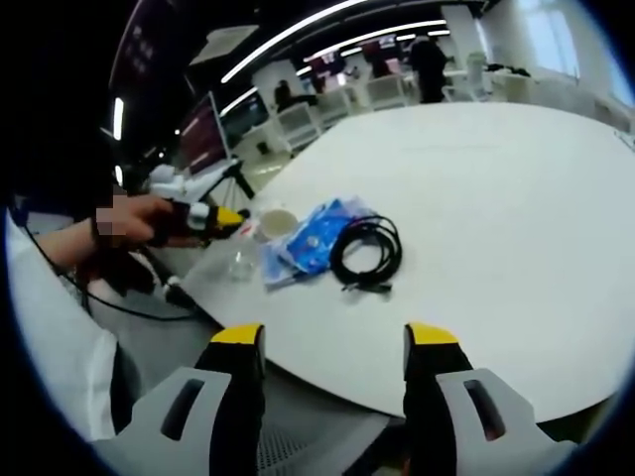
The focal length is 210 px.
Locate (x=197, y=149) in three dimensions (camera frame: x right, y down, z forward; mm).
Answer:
(-464, -298, 612)

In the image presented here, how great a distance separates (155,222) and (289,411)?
328 mm

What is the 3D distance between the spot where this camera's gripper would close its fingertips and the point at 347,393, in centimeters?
11.8

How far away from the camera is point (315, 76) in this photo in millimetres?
2992

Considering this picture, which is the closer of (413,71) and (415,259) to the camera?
(415,259)

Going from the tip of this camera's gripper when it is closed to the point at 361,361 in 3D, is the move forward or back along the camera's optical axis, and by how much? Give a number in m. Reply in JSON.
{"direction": "forward", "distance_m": 0.065}

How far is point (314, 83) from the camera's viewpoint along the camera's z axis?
10.112 feet

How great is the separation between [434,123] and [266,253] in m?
0.696

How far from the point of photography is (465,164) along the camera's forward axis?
0.372 meters

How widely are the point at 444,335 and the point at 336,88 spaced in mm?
3325

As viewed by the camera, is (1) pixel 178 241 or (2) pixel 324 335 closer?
(2) pixel 324 335

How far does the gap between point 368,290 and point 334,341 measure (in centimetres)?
7.9

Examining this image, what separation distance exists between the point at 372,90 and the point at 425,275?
2.532m

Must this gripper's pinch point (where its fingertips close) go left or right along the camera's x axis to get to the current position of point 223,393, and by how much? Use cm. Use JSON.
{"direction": "left", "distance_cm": 4.6}

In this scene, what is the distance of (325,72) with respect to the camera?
2920 millimetres

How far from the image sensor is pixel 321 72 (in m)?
2.927

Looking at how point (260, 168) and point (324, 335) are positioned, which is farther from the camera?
point (260, 168)

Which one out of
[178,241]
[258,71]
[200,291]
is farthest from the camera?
[258,71]

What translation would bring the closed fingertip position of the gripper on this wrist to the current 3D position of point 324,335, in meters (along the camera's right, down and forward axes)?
(-0.014, 0.069, 0.105)

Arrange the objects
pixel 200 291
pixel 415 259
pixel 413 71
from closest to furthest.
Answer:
1. pixel 415 259
2. pixel 200 291
3. pixel 413 71

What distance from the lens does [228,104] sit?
3693 millimetres

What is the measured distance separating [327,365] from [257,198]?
1.864 ft

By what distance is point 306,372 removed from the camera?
0.202 m

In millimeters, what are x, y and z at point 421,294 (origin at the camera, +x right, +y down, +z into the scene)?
(111, 73, 224)

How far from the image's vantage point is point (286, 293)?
30.9 cm

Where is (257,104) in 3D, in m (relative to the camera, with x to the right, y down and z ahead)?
(-1.475, -2.701, 3.700)

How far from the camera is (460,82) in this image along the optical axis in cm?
189.1
